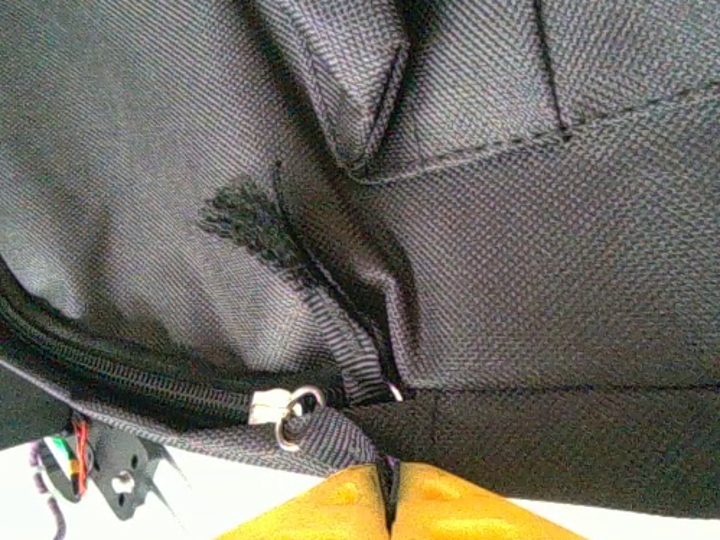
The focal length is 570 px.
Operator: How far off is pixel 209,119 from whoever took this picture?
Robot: 13.8cm
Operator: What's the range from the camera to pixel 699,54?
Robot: 8.8cm
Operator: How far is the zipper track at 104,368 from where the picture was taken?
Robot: 15.2cm
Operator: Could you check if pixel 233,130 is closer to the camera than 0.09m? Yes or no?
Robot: no
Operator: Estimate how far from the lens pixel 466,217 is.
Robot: 11.6cm
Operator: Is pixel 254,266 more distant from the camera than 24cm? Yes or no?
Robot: no
